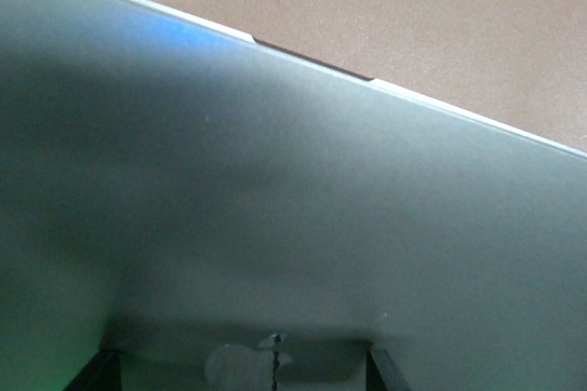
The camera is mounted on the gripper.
What's the distance between the gripper's fingertips and the laptop at pixel 268,218? Roughly is fine. Spell it out.

seven centimetres

